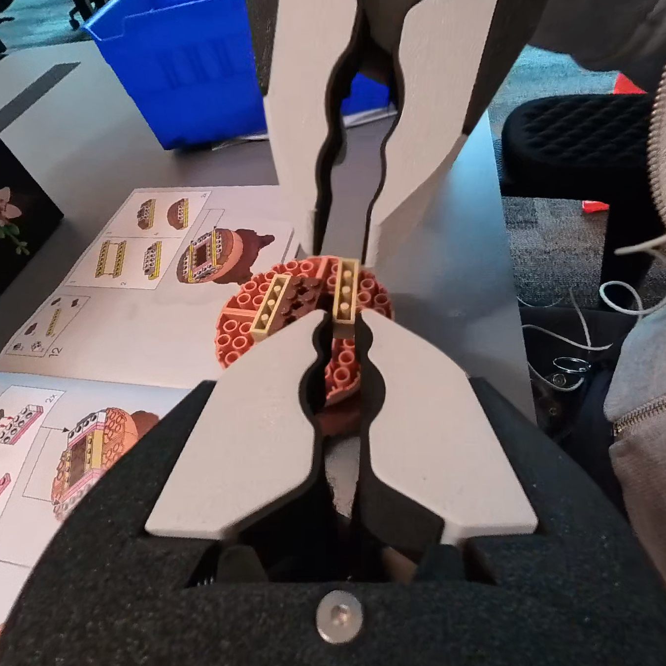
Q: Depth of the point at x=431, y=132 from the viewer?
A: about 0.131 metres
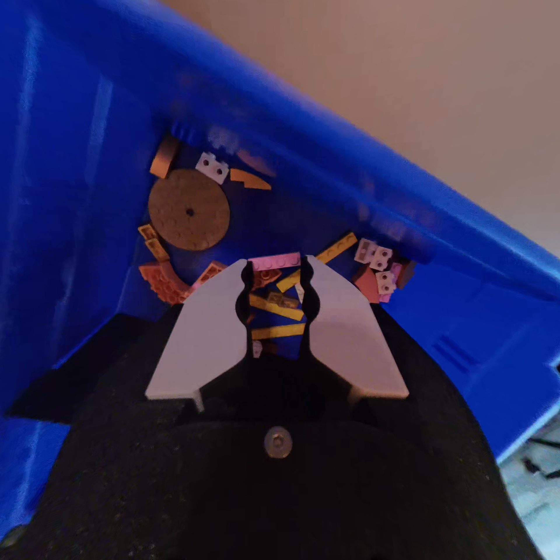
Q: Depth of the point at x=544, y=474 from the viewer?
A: about 1.356 metres
